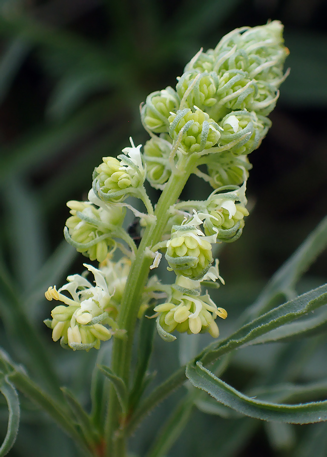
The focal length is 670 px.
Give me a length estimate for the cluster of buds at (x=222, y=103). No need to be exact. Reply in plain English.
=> The longest side of the cluster of buds at (x=222, y=103) is approximately 22 millimeters.
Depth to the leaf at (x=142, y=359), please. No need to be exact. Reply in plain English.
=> In camera coordinates, the leaf at (x=142, y=359) has a depth of 80 millimeters.
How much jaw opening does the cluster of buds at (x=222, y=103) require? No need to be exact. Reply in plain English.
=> The estimated width of the cluster of buds at (x=222, y=103) is 11 millimeters.
